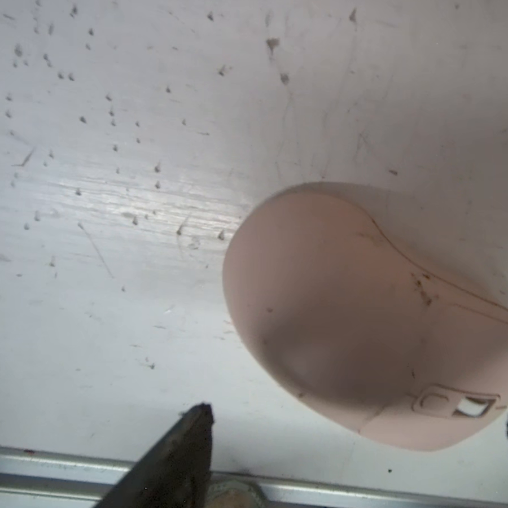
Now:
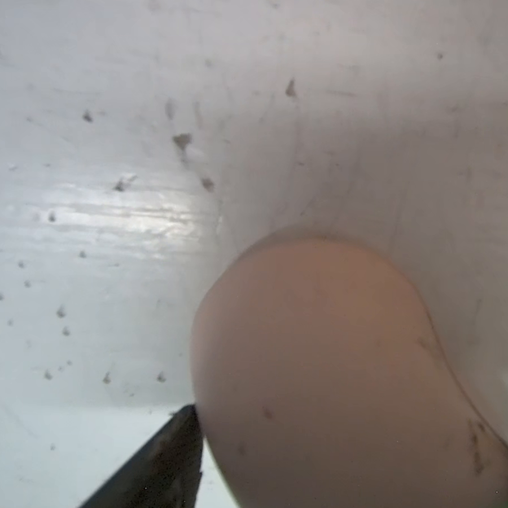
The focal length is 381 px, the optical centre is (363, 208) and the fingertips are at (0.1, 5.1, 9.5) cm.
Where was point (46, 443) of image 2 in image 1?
[121, 284]
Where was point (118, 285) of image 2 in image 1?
[204, 152]
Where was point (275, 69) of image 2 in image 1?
[344, 0]
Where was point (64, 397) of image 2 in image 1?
[142, 242]
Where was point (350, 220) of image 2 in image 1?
[381, 122]
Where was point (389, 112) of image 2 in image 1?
[418, 43]
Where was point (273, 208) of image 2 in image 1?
[328, 104]
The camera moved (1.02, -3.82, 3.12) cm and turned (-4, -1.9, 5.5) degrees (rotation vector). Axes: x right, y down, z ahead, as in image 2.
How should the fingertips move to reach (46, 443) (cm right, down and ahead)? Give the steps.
Same point in image 1: (121, 284)
Lens distortion: small
Corrected for the turn = (121, 284) rotated by (4, 1.9, -5.5) degrees = (148, 277)
Parallax in y = 277 - 443 = -166 px
Pixels from centre = 277 - 208 = 69 px
Depth = (focal length * move down - pixels from centre * move ahead) / parallax = (381 * (-3.82) - 69 * 3.12) / (-166) = (-1455.42 - 215.28) / (-166) = -1670.7 / (-166) = 10.1 cm
Right of the camera ~ -8.4 cm
Down from the camera ~ 5.9 cm
From the fingertips = (right, down, depth) - fingertips = (-8.4, 5.9, 10.1) - (0.1, 5.1, 9.5) = (-8.5, 0.8, 0.6) cm
Between the fingers? no
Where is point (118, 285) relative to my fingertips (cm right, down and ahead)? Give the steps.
Same point in image 1: (204, 152)
Lens distortion: small
Corrected for the turn = (204, 152) rotated by (4, 1.9, -5.5) degrees = (211, 140)
Parallax in y = 140 - 285 = -145 px
Pixels from centre = 140 - 208 = -68 px
Depth = (focal length * move down - pixels from centre * move ahead) / parallax = (381 * (-3.82) - (-68) * 3.12) / (-145) = (-1455.42 - (-212.16)) / (-145) = -1243.26 / (-145) = 8.6 cm
Right of the camera = (x - centre x) * depth / focal length = (118 - 363) * 8.6 / 381 = -5.5 cm
Down from the camera = (y - centre y) * depth / focal length = (285 - 208) * 8.6 / 381 = 1.7 cm
From the fingertips = (right, down, depth) - fingertips = (-5.5, 1.7, 8.6) - (0.1, 5.1, 9.5) = (-5.6, -3.4, -0.9) cm
Between the fingers? no
